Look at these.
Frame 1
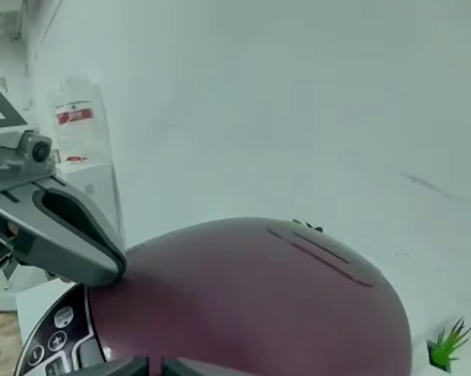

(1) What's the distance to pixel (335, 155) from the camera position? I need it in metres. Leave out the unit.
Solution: 0.459
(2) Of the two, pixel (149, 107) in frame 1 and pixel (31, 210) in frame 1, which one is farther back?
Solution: pixel (149, 107) in frame 1
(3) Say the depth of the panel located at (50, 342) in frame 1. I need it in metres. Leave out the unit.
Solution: 0.086
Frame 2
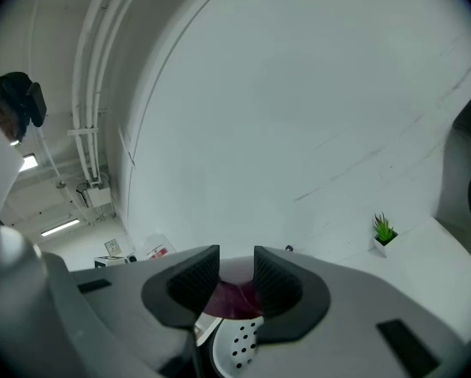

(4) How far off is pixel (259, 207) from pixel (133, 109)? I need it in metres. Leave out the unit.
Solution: 1.586
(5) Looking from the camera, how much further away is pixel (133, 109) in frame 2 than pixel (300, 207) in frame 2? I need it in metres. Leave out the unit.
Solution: 0.604
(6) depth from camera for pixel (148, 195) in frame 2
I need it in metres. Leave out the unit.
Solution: 1.149
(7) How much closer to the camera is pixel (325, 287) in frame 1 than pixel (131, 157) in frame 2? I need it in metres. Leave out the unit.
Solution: 1.043
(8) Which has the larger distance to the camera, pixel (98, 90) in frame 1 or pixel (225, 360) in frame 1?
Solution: pixel (98, 90) in frame 1
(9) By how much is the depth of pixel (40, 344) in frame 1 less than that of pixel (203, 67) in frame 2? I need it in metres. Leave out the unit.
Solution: 0.367
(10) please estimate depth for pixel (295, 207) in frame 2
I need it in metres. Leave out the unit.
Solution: 0.430
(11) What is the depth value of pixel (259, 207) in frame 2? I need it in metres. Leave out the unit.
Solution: 0.511
